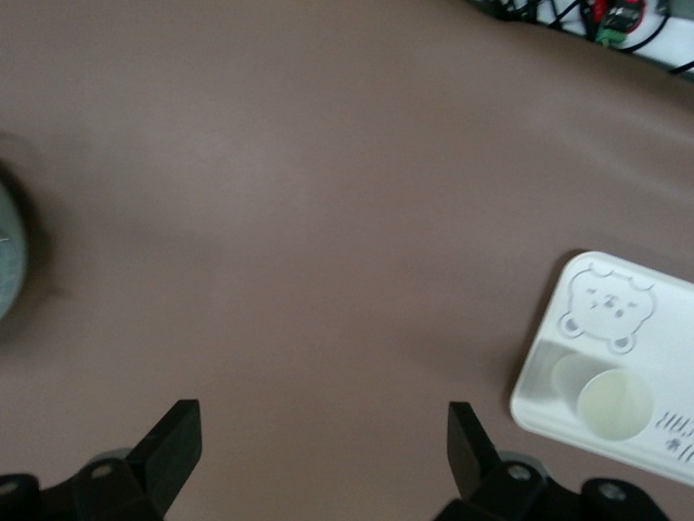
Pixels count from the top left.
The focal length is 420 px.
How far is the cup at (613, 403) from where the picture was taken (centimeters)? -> ~40.6 centimeters
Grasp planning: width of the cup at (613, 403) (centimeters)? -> ~6.6 centimeters
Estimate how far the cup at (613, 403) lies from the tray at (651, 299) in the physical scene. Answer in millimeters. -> ~151 millimeters
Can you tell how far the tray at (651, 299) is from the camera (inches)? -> ~18.9 inches
